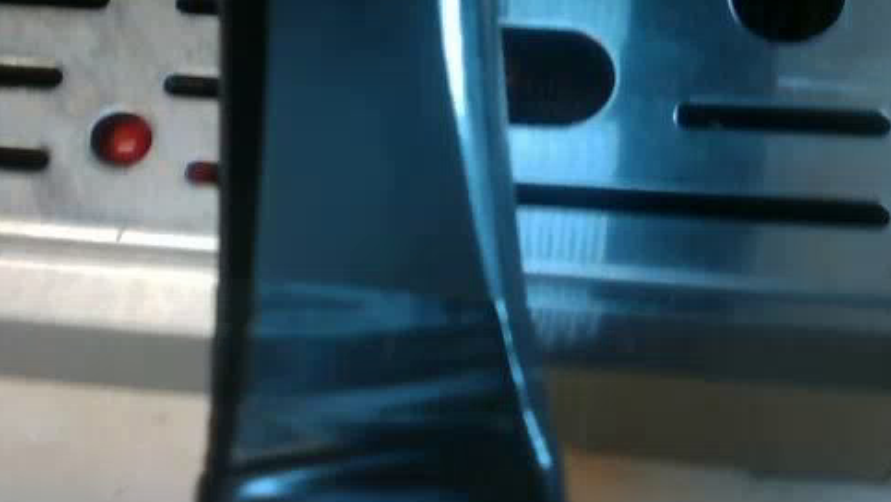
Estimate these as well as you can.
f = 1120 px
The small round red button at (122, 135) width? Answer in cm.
1.0 centimetres
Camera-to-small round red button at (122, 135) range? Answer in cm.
19.8 centimetres
